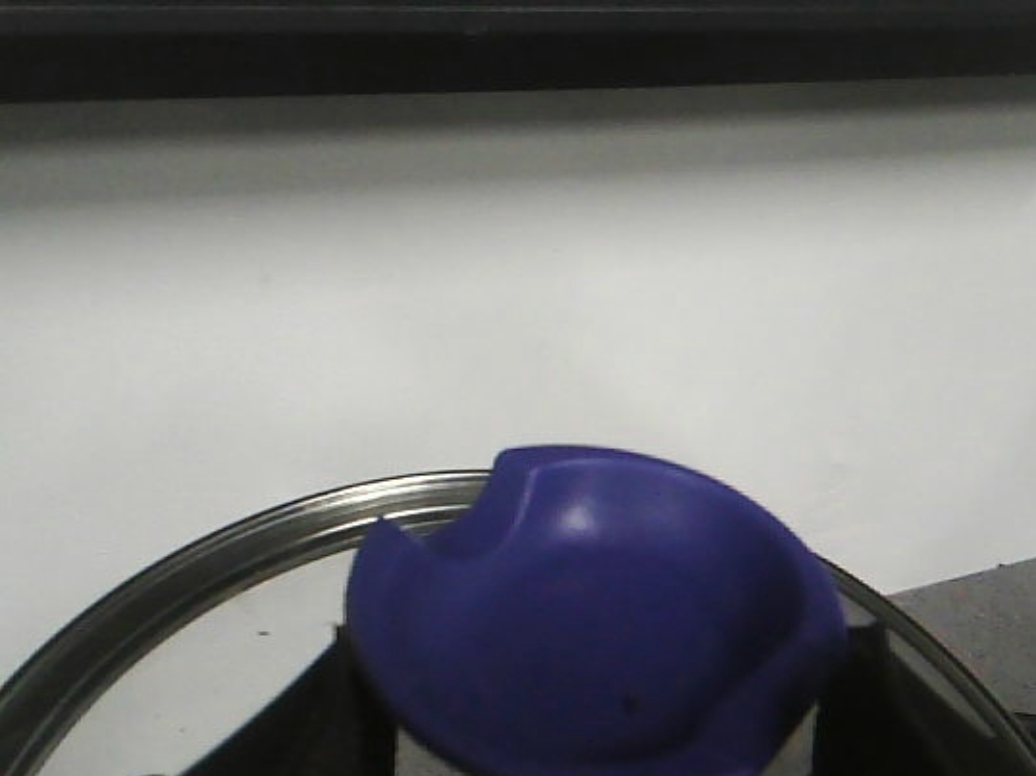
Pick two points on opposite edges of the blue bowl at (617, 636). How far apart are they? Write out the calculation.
Actual size ≈ 5.1 cm
Opposite edges: (440, 531), (781, 744)
Size in pixels = √((781 − 440)² + (744 − 531)²) = 402 px
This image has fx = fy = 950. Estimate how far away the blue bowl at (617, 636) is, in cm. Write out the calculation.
Depth = focal length × actual size ÷ size in pixels = 950 × 5.1 ÷ 402 = 12.1 cm
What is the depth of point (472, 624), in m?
0.117
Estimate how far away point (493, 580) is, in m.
0.122
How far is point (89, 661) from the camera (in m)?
0.153
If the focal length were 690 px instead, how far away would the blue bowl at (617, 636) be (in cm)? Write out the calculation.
Depth = focal length × actual size ÷ size in pixels = 690 × 5.1 ÷ 402 = 8.8 cm
